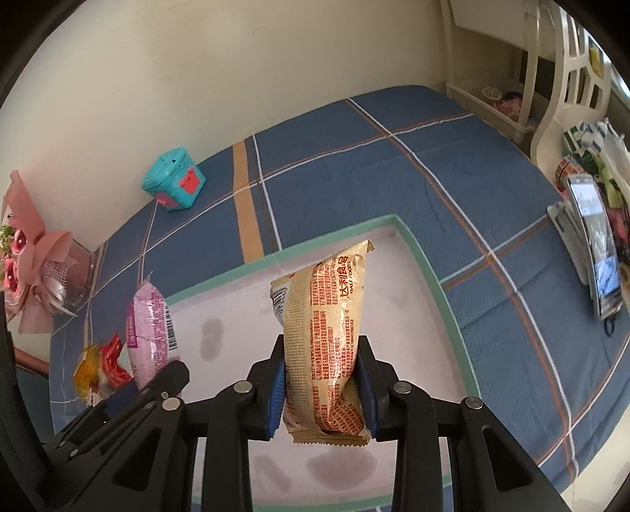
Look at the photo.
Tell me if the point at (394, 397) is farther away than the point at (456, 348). no
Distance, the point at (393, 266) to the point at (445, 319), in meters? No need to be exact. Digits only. 0.07
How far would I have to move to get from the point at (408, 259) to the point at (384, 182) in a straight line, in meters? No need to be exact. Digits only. 0.11
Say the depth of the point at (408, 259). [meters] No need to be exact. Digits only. 0.22
